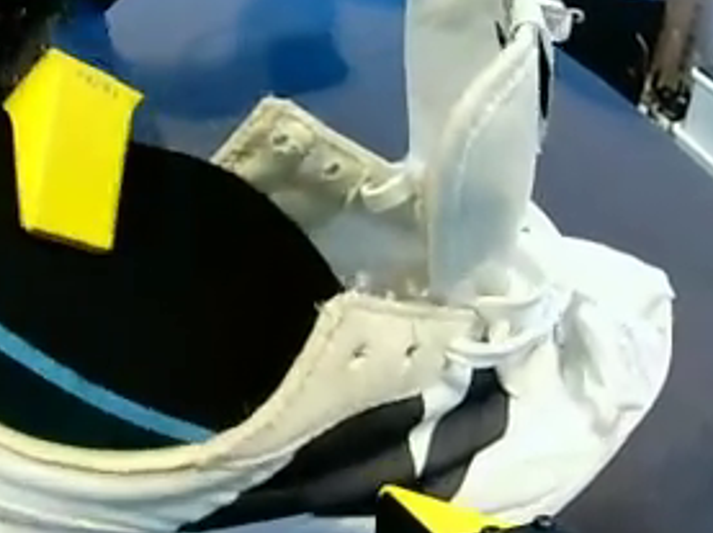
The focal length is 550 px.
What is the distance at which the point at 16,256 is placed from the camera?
0.087 metres

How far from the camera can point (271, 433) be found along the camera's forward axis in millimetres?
108

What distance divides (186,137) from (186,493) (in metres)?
0.282

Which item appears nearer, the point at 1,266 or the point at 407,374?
the point at 1,266

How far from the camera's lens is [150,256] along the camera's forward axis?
0.116 m

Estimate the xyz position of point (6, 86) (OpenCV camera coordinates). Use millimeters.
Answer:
(-77, -43, 101)

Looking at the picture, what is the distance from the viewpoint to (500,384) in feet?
0.504

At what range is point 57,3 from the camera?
0.113m

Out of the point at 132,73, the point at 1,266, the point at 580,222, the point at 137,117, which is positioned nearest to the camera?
the point at 1,266

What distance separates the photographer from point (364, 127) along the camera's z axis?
0.370 meters

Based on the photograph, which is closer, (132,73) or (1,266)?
(1,266)

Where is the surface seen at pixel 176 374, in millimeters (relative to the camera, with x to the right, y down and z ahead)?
(-37, 23, 109)

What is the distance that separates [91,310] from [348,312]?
5.2cm

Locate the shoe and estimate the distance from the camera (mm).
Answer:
[397, 366], 120 mm

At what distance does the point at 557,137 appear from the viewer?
1.308 feet

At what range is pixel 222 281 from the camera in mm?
131

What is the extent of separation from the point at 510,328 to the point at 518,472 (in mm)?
52

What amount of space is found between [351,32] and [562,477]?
0.455m
